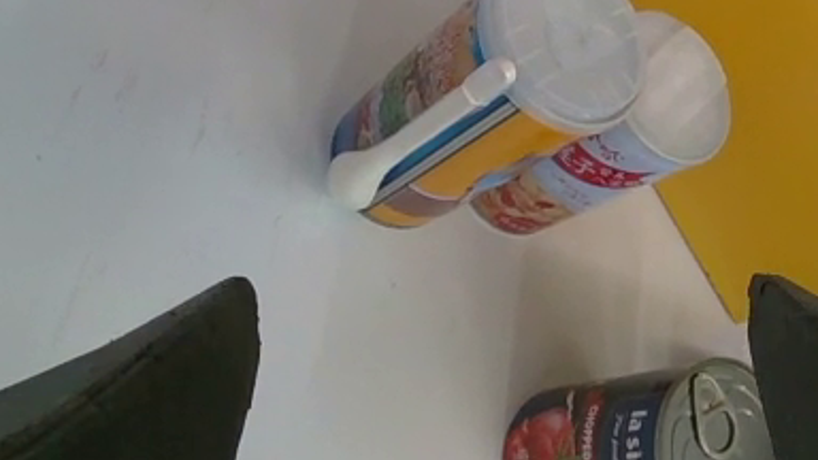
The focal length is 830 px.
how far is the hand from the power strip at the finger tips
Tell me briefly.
I can't see the power strip here.
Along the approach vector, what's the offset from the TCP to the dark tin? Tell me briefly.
The dark tin: 3.8 cm.
